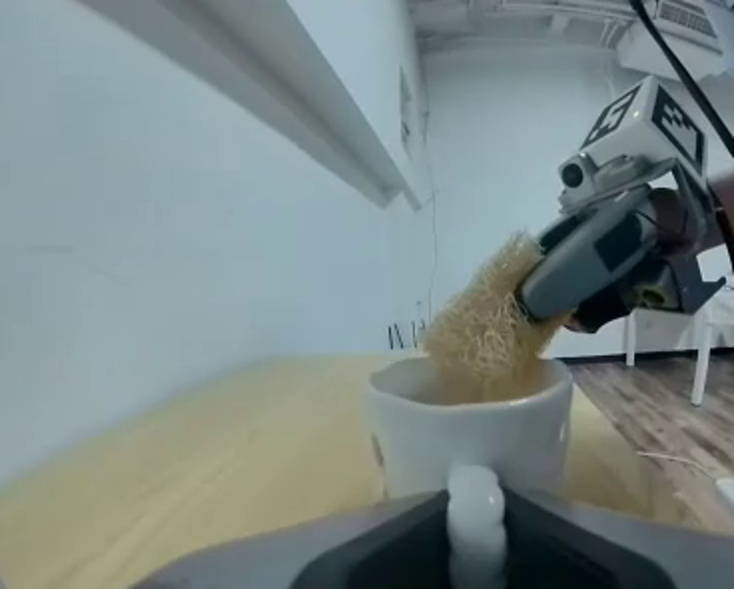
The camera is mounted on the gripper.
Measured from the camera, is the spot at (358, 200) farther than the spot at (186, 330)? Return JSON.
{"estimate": true}

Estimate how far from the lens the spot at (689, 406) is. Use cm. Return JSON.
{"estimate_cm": 91.8}

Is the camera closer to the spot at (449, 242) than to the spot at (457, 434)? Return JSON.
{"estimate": false}

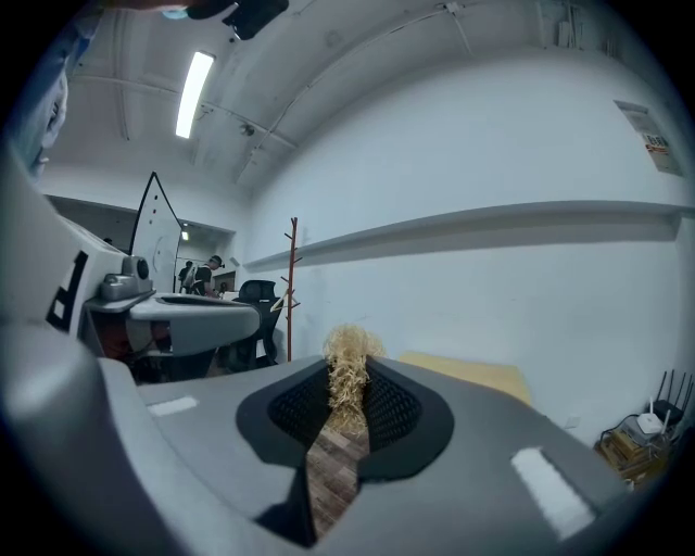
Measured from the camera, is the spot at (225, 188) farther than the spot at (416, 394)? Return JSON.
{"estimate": true}

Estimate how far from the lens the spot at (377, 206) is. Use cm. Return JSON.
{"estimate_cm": 94.0}

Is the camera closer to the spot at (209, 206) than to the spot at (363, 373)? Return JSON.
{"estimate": false}

